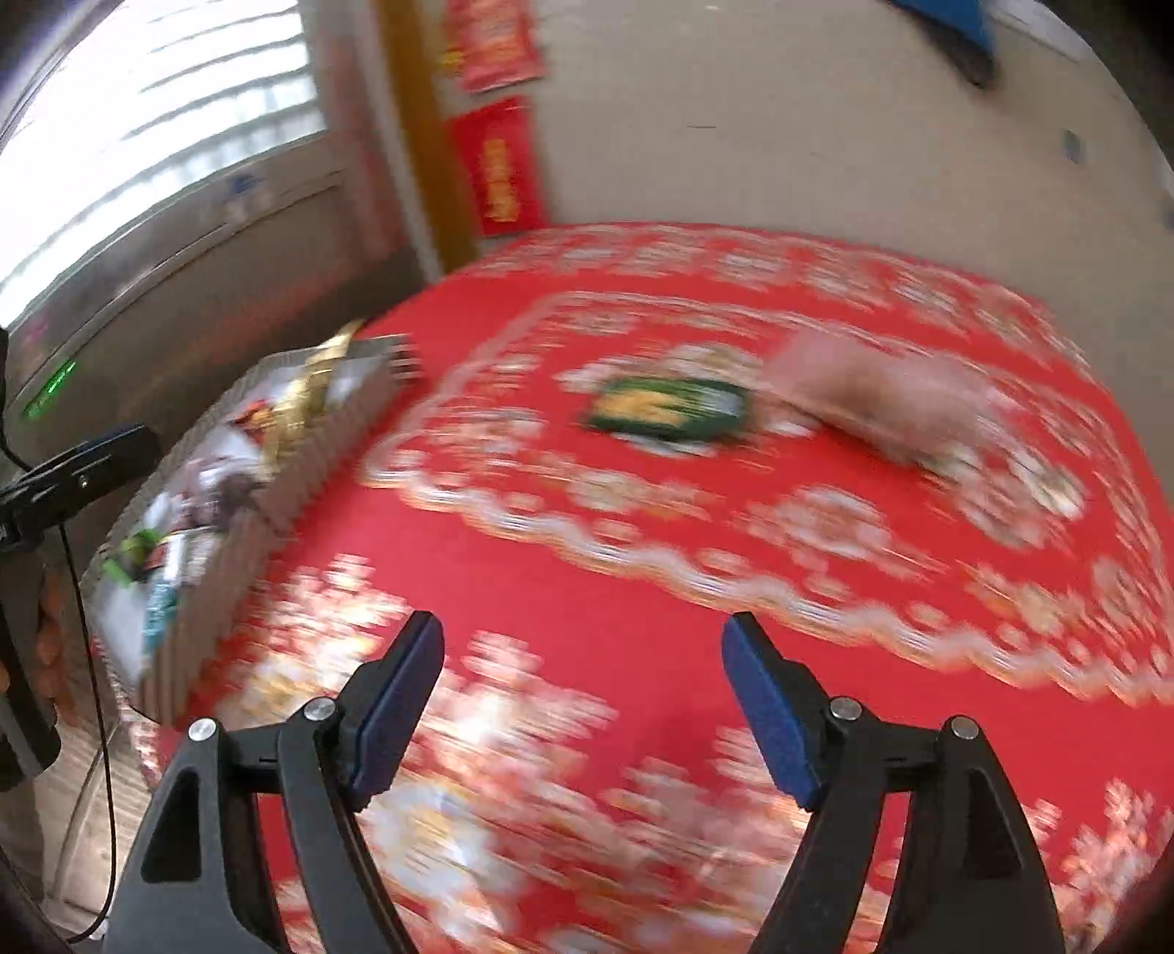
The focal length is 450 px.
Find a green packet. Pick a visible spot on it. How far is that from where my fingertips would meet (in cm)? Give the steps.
Where the fingertips would meet: pixel (585, 619), depth ≈ 12.9 cm
Green packet: pixel (670, 409), depth ≈ 24.6 cm
Forward = object depth - fingertip depth = 24.6 - 12.9 = 11.7 cm
Right of the fingertips ≈ 4.8 cm
Down from the fingertips ≈ -8.5 cm
Distance = sqrt(forward^2 + right^2 + down^2) = sqrt(11.7^2 + 4.8^2 + (-8.5)^2) = 15.2 cm
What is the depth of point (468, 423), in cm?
28.5
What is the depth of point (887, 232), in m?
0.437
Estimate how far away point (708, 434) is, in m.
0.234
